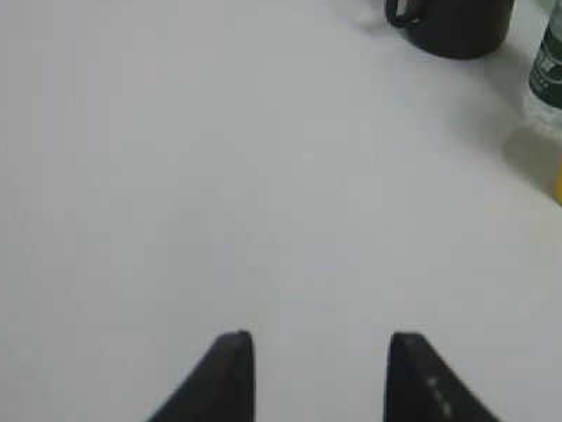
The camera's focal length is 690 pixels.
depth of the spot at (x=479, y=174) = 494 mm
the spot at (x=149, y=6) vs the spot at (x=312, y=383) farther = the spot at (x=149, y=6)
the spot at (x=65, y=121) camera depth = 524 mm
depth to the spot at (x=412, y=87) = 561 mm
